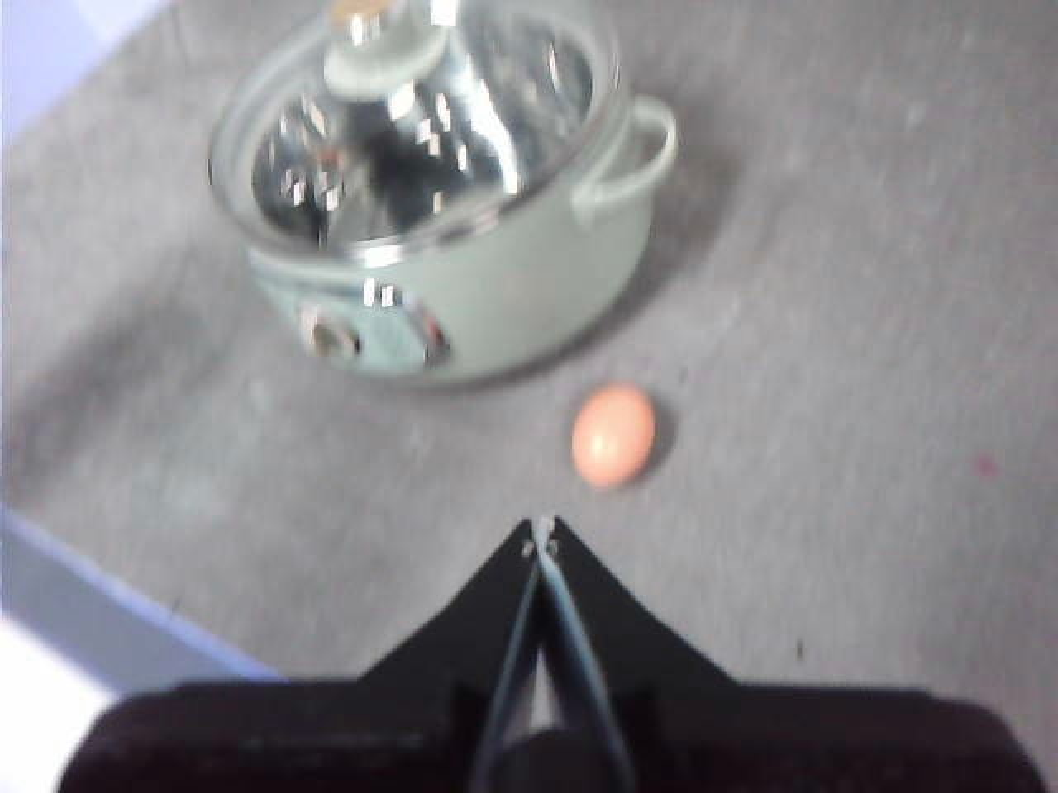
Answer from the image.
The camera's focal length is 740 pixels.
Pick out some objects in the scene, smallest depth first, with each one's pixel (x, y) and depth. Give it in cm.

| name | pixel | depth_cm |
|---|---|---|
| brown egg | [614, 432] | 39.2 |
| light green electric pot | [425, 190] | 54.7 |

